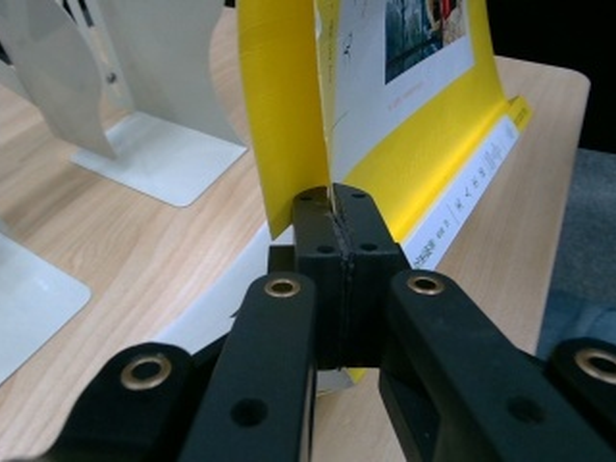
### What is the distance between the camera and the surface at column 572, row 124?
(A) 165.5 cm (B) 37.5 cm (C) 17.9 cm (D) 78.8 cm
B

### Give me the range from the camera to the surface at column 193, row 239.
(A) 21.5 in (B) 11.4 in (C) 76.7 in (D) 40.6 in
B

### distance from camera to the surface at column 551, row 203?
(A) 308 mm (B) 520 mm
A

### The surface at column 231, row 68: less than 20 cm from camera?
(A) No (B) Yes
A

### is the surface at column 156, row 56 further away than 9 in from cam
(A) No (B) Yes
B

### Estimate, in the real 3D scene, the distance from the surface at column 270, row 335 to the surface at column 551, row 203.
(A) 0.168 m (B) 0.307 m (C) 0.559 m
B

